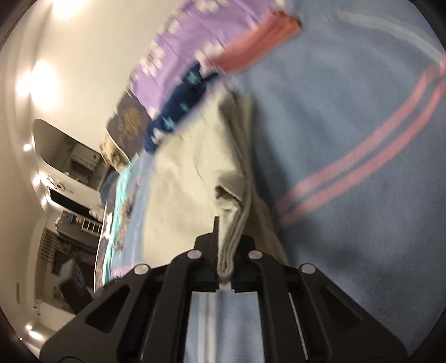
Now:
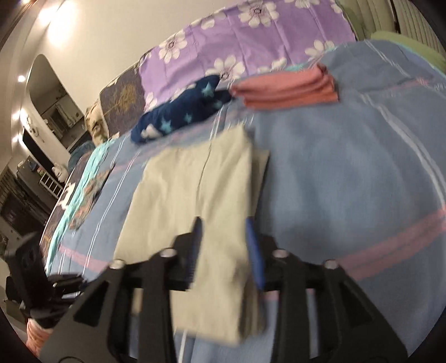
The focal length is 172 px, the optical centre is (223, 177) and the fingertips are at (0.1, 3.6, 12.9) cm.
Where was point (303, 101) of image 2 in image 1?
[271, 46]
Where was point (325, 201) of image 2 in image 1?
[311, 104]
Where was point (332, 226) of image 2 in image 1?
[324, 119]
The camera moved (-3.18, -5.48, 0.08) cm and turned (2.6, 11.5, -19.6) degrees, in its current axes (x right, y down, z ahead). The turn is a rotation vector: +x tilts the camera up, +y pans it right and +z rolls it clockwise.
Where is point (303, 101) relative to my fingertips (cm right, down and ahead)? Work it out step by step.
In image 1: (271, 46)
Lens distortion: too large to triangulate
Estimated depth: about 25.9 cm
Right of the camera: about 14.3 cm
Down from the camera: about -13.6 cm
Offset = (right, down, depth) - fingertips = (14.3, -13.6, 25.9) - (0.1, 3.6, 12.9) = (14.2, -17.2, 13.0) cm
Between the fingers? no
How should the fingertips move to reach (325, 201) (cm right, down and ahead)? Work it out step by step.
In image 1: (311, 104)
Lens distortion: too large to triangulate
Estimated depth: about 14.3 cm
Right of the camera: about 9.9 cm
Down from the camera: about 2.3 cm
Offset = (right, down, depth) - fingertips = (9.9, 2.3, 14.3) - (0.1, 3.6, 12.9) = (9.8, -1.3, 1.4) cm
Between the fingers? no
